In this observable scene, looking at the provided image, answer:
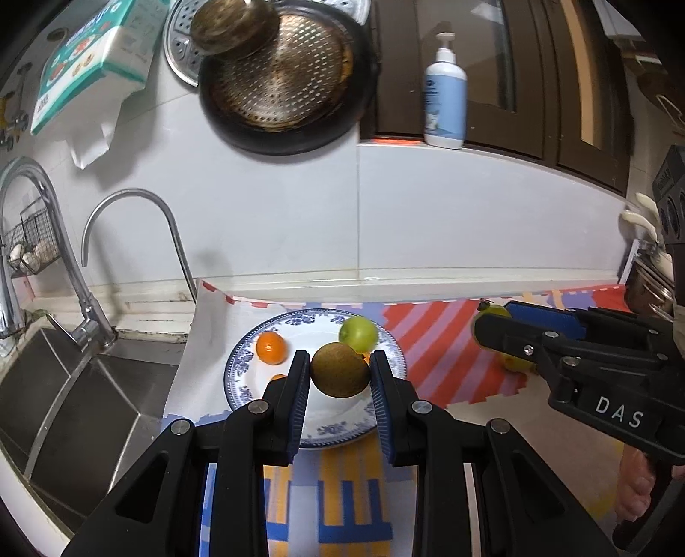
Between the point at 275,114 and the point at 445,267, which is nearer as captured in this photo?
the point at 275,114

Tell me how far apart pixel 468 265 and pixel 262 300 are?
33.6 cm

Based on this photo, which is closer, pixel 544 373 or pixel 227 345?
pixel 544 373

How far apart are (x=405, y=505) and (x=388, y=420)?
177 millimetres

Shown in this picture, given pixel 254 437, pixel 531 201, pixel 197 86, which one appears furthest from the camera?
pixel 531 201

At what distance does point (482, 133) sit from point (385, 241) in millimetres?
262

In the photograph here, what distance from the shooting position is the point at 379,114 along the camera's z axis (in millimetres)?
332

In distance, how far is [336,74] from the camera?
0.705ft

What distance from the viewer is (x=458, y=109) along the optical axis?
27.3 cm

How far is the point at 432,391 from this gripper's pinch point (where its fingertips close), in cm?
19.8

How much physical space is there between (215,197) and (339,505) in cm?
39.8

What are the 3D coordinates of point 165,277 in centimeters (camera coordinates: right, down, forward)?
(-31.2, -2.5, 39.8)

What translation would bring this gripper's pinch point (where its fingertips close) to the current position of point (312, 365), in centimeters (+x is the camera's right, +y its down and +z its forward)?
(-1.2, -0.2, -1.6)

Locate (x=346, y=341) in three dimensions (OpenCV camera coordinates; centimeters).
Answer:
(0.8, 6.0, 31.1)

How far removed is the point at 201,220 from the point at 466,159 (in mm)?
395

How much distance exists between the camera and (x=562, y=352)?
0.255ft

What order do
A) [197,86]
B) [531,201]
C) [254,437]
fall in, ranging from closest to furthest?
1. [254,437]
2. [197,86]
3. [531,201]

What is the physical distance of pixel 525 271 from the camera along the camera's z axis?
15.77 inches

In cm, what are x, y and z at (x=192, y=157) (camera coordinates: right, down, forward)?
(-20.8, -18.8, 29.4)

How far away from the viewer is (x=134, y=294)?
408 millimetres

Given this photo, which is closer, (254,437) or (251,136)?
(254,437)

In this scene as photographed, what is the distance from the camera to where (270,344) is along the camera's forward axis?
303 mm

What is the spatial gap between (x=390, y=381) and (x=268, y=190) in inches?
12.31

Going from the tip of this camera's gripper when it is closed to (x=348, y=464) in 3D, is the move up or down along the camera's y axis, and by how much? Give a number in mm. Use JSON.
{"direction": "down", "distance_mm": 128}

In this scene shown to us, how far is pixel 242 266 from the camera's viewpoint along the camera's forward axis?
39.3 cm

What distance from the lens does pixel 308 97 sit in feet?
0.759

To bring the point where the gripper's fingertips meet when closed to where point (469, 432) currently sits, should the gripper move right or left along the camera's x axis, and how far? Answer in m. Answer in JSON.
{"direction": "right", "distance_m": 0.042}
